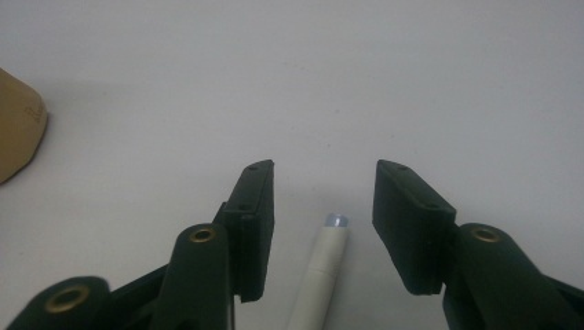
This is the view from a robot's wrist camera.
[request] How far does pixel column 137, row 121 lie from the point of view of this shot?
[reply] The camera is 205 millimetres from pixel column 137, row 121.
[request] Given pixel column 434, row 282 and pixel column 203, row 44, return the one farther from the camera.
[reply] My answer is pixel column 203, row 44.
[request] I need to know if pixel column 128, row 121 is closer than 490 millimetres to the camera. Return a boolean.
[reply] true
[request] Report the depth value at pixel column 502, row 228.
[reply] The depth is 137 millimetres.
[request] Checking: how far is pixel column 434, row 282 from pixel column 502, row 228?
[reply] Looks like 87 millimetres.
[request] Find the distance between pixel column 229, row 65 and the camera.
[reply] About 233 millimetres from the camera.
